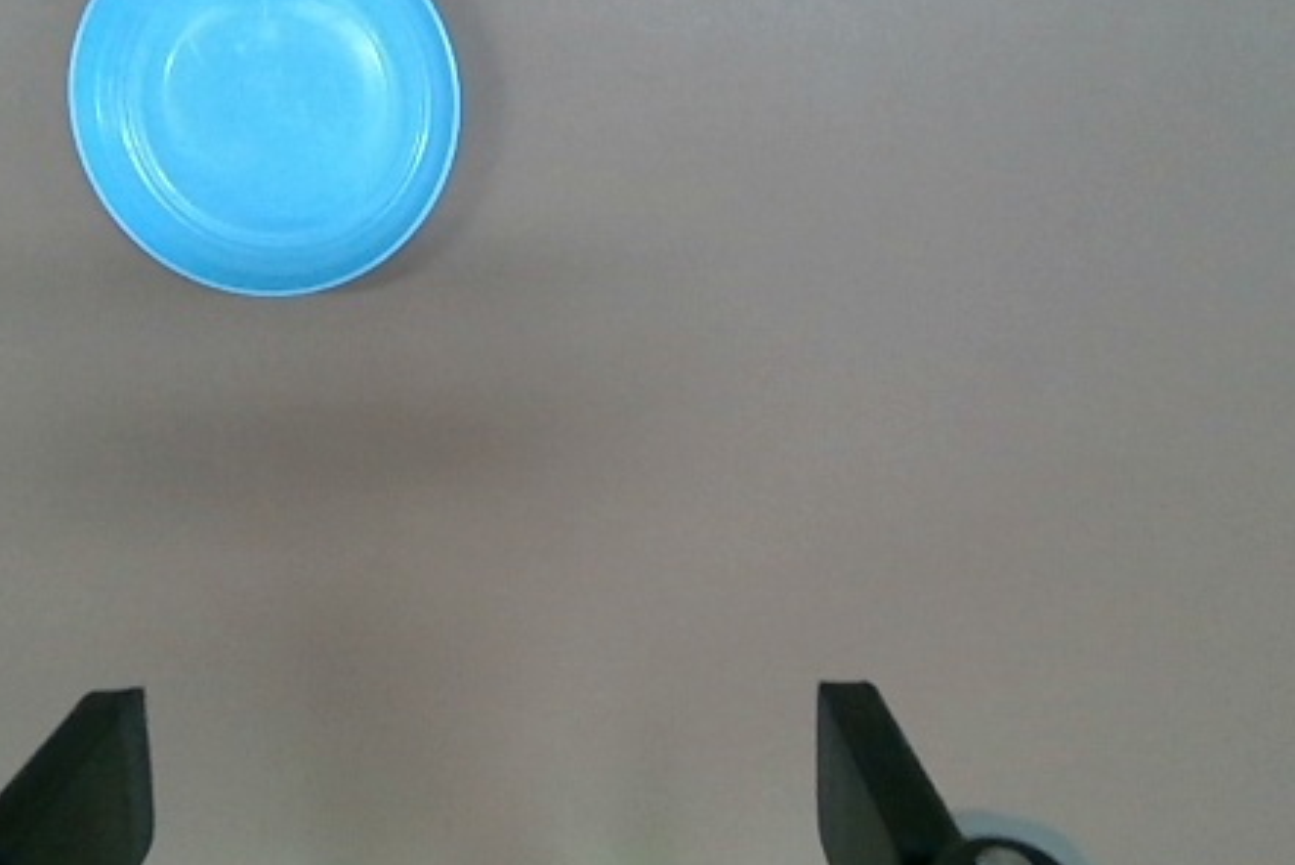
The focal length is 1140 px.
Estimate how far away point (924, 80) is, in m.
0.59
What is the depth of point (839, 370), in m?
0.62
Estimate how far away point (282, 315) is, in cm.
61.8
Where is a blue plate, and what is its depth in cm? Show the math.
Location: (262, 74)
Endpoints: (71, 98), (458, 98)
Size in pixels = 458 − 71 = 387 px
Actual size ≈ 19.6 cm
Distance from the camera = focal length × actual size ÷ size in pixels = 1140 × 19.6 ÷ 387 = 57.7 cm
